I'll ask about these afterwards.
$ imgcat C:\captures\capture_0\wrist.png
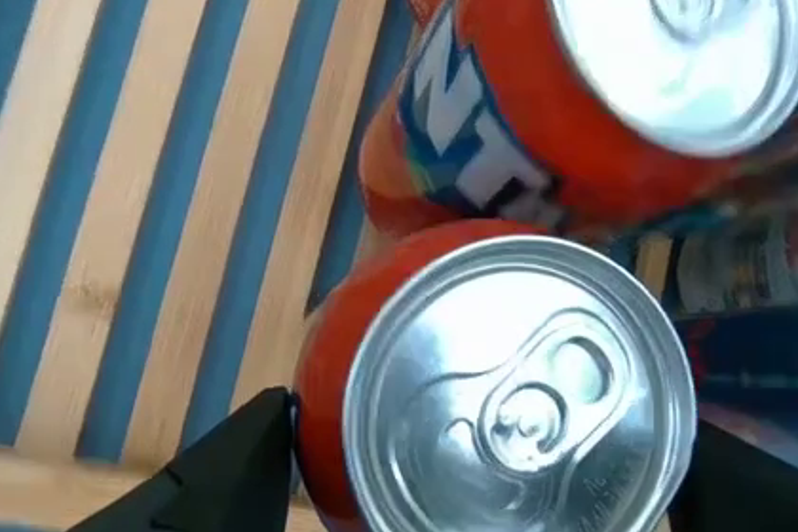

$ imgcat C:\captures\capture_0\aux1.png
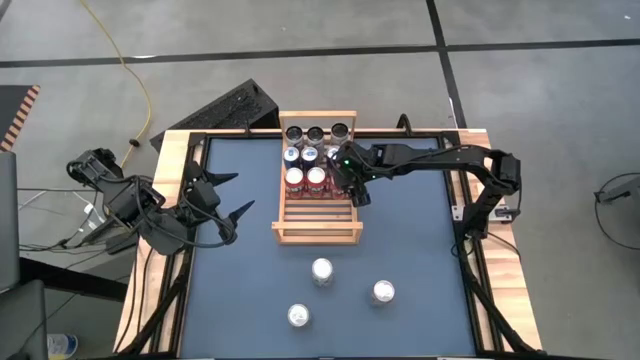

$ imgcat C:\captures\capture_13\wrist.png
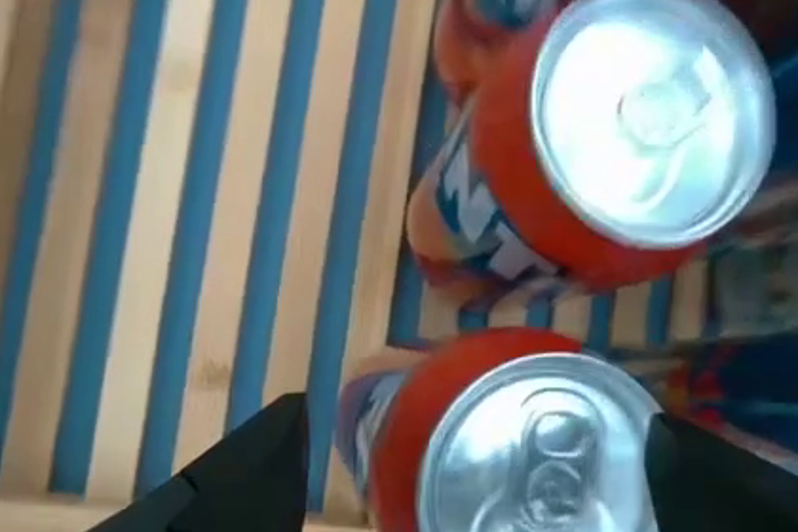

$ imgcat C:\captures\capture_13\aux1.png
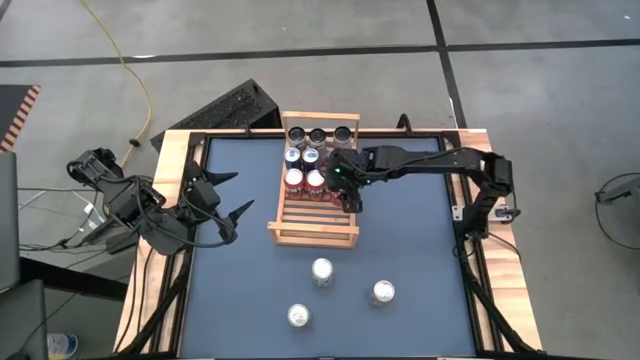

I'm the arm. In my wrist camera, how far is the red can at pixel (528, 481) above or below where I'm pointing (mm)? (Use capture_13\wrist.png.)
5 mm down relative to the gripper axis.

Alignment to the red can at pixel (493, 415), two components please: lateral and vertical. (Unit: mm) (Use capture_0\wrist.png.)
Shift it 3 mm left and 16 mm up.

